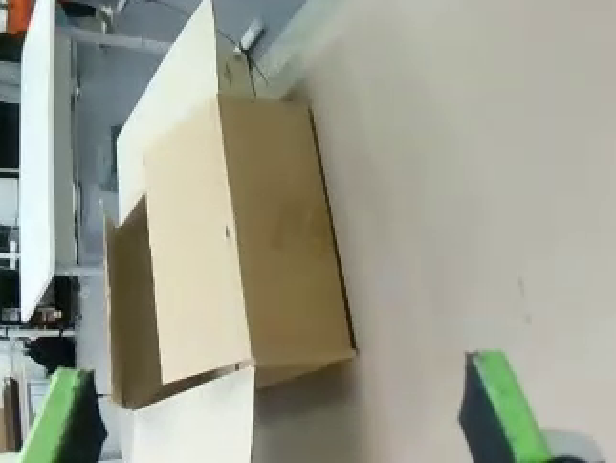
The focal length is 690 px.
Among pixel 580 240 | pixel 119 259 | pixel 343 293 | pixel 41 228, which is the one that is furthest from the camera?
pixel 41 228

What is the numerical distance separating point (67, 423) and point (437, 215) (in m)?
0.424

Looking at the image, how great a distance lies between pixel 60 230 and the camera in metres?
1.851

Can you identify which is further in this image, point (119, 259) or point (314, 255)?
point (119, 259)

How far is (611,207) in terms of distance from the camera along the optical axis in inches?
15.01

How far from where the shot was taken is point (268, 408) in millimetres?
728

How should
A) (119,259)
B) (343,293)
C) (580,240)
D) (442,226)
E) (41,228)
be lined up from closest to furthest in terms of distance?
(580,240), (442,226), (343,293), (119,259), (41,228)

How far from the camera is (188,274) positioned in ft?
1.995

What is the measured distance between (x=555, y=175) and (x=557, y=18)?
101 mm

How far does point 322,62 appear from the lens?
0.655 m

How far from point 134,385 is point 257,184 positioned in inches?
14.40

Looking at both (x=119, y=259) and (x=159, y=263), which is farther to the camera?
(x=119, y=259)

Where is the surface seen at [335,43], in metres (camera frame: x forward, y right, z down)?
(0.634, 0.028, -0.176)

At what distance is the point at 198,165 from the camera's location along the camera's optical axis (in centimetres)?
61.5

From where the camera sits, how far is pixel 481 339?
47.1 cm

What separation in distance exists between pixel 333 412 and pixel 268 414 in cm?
12.8

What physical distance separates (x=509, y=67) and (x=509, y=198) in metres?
0.088

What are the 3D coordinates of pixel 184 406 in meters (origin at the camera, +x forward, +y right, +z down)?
(0.669, -0.121, 0.176)

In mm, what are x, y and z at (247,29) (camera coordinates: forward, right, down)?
(2697, -237, -810)

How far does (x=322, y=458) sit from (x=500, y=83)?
15.05 inches

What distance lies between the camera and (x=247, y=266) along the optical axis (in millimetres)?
564

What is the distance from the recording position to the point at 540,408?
1.386 ft

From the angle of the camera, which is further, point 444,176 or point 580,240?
point 444,176
